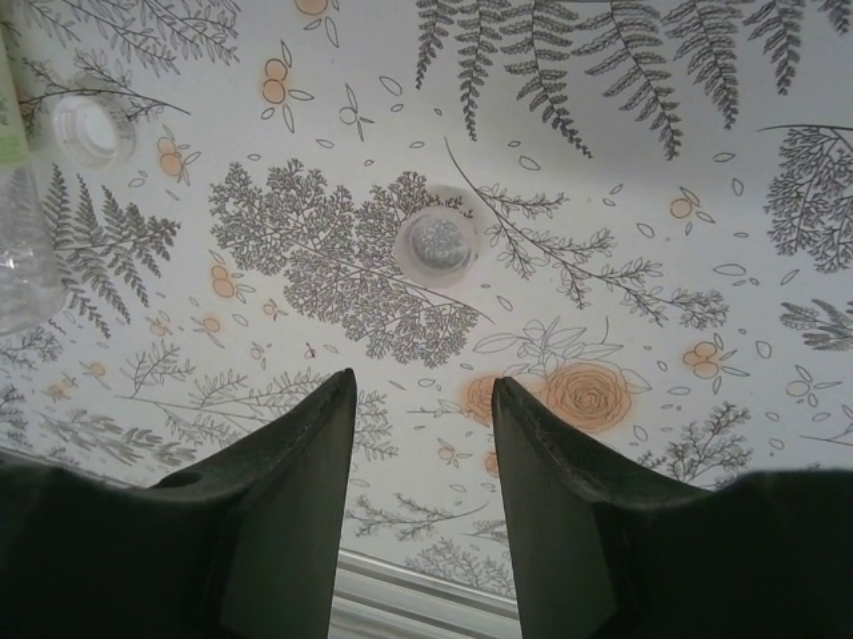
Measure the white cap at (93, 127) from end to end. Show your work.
True size ≈ 3.1 cm
Edge pixels: (93, 93), (93, 168)
Size in the image = 168 − 93 = 75 px
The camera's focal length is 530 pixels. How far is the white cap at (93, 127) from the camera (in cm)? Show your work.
Distance = focal length × true size ÷ size in the image = 530 × 3.1 ÷ 75 = 21.9 cm
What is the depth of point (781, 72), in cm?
16.9
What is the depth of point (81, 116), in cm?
22.0
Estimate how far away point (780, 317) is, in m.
0.204
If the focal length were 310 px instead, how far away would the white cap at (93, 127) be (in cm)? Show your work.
Distance = focal length × true size ÷ size in the image = 310 × 3.1 ÷ 75 = 12.8 cm
